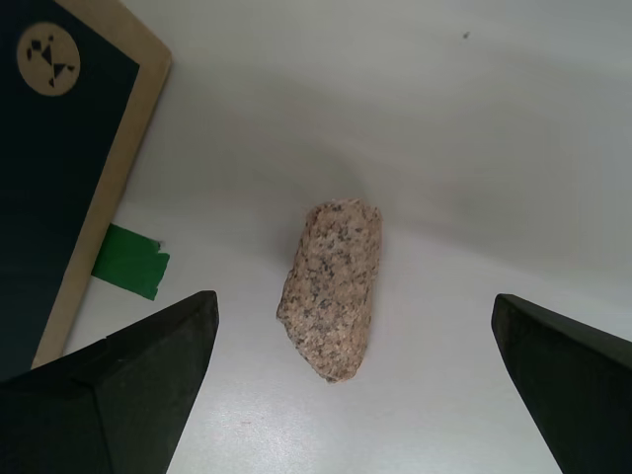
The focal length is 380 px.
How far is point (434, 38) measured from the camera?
0.526 feet

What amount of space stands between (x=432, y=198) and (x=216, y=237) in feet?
0.311

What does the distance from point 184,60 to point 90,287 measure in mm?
116

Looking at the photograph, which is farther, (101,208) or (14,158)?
(101,208)

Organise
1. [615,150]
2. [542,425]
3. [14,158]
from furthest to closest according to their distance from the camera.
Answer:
[615,150] > [14,158] > [542,425]

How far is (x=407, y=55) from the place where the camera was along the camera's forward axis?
0.162 m

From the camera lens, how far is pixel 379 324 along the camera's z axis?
0.523 ft

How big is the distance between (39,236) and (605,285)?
21.7 centimetres

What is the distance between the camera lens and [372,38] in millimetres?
164

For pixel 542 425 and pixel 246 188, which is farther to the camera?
pixel 246 188

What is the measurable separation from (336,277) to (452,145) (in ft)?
0.250

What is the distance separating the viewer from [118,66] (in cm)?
14.8

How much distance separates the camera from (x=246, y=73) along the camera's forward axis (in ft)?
0.566

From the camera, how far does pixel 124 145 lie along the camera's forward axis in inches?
6.58

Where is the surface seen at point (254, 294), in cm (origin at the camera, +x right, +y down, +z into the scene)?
(-3.0, 2.4, 16.8)

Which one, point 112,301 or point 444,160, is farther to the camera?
point 112,301

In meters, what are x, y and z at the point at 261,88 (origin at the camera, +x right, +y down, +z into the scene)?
(-0.028, -0.068, 0.171)

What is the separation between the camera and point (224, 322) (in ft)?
0.556

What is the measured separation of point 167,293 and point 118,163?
0.062 meters

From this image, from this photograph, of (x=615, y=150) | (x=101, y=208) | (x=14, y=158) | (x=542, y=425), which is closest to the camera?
(x=542, y=425)

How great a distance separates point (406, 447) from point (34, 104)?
184mm

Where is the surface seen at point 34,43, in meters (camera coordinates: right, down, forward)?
(-0.089, -0.061, 0.117)

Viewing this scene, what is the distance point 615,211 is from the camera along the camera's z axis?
0.483ft
